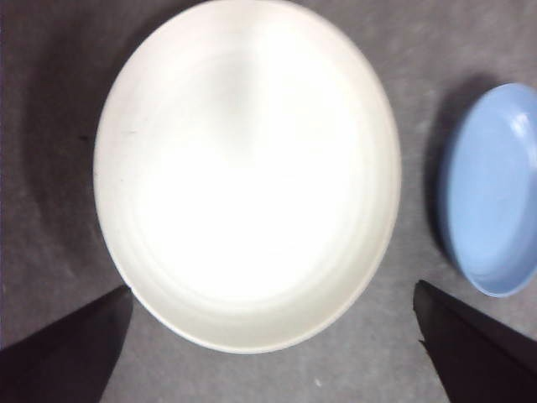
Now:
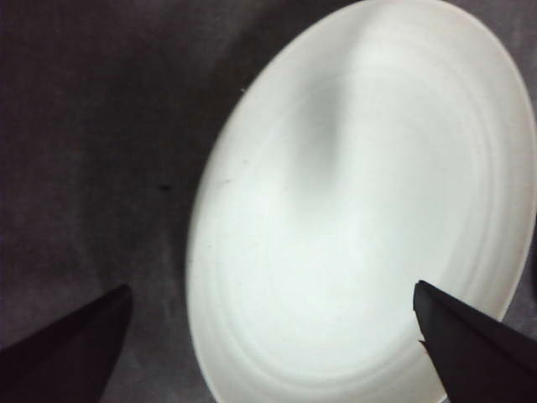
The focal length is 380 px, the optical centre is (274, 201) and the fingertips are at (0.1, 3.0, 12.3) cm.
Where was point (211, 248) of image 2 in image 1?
[123, 182]
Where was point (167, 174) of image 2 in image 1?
[85, 128]
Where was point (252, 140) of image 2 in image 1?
[149, 102]
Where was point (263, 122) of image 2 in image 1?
[158, 88]
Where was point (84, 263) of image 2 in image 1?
[25, 190]
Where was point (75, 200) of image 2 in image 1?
[16, 144]
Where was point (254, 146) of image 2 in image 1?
[153, 107]
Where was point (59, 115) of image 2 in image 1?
[4, 85]
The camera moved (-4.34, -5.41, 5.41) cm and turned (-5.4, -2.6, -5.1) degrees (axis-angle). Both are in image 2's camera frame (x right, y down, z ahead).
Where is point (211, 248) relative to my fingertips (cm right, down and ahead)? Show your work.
Match in image 1: (123, 182)
Lens distortion: small
With the camera's turn undone = (123, 182) rotated by (5.4, 2.6, 5.1) degrees = (145, 134)
Disparity in y = 134 - 248 = -114 px
Pixels from centre = 134 - 201 = -67 px
Depth = (focal length * move down - pixels from centre * move ahead) / disparity = (380 * (-5.41) - (-67) * 5.41) / (-114) = (-2055.8 - (-362.47)) / (-114) = -1693.33 / (-114) = 14.9 cm
Right of the camera = (x - centre x) * depth / focal length = (211 - 274) * 14.9 / 380 = -2.5 cm
Down from the camera = (y - centre y) * depth / focal length = (248 - 201) * 14.9 / 380 = 1.8 cm
From the fingertips = (right, down, depth) - fingertips = (-2.5, 1.8, 14.9) - (0.1, 3.0, 12.3) = (-2.6, -1.2, 2.6) cm
Would the fingertips close on that exact spot? no
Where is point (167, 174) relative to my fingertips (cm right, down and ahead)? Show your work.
Match in image 1: (85, 128)
Lens distortion: small
With the camera's turn undone = (85, 128) rotated by (5.4, 2.6, 5.1) degrees = (110, 76)
Disparity in y = 76 - 174 = -98 px
Pixels from centre = 76 - 201 = -125 px
Depth = (focal length * move down - pixels from centre * move ahead) / disparity = (380 * (-5.41) - (-125) * 5.41) / (-98) = (-2055.8 - (-676.25)) / (-98) = -1379.55 / (-98) = 14.1 cm
Right of the camera = (x - centre x) * depth / focal length = (167 - 274) * 14.1 / 380 = -4.0 cm
Down from the camera = (y - centre y) * depth / focal length = (174 - 201) * 14.1 / 380 = -1.0 cm
From the fingertips = (right, down, depth) - fingertips = (-4.0, -1.0, 14.1) - (0.1, 3.0, 12.3) = (-4.1, -4.0, 1.8) cm
Would the fingertips close on that exact spot? no
